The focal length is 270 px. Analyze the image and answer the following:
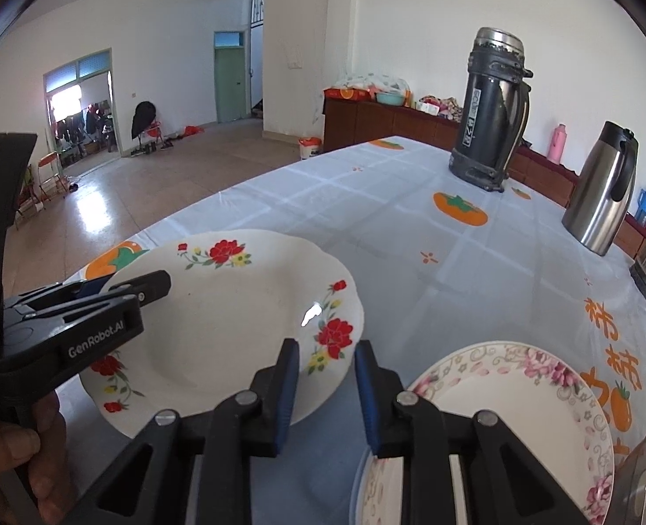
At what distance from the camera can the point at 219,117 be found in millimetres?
4851

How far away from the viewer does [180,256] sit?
18.9cm

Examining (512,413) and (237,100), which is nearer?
(512,413)

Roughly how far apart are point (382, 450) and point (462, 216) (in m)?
0.342

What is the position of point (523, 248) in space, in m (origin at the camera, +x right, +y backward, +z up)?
(0.265, -0.284, 0.023)

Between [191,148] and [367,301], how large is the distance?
13.817 feet

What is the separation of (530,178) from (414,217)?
78.23 inches

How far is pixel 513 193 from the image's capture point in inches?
17.74

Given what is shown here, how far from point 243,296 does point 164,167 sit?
3.566 m

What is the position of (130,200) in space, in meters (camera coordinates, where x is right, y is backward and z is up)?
(-1.951, -2.186, 0.668)

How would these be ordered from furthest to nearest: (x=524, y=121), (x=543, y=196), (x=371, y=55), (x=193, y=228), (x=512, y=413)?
(x=371, y=55) → (x=543, y=196) → (x=524, y=121) → (x=193, y=228) → (x=512, y=413)

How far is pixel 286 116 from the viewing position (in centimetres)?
330.8

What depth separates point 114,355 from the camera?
4.37 inches

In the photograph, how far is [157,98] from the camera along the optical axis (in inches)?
139.23

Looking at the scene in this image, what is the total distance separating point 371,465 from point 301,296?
111 millimetres

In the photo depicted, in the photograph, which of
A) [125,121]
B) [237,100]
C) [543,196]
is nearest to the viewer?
[543,196]

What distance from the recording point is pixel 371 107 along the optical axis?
2109 millimetres

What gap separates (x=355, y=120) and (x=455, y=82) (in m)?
1.053

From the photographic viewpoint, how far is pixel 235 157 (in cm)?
295.5

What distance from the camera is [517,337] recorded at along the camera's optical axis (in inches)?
6.93

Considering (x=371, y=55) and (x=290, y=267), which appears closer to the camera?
(x=290, y=267)

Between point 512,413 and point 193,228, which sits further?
point 193,228

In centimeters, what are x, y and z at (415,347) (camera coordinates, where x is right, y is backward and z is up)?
(6.4, -17.0, -5.8)
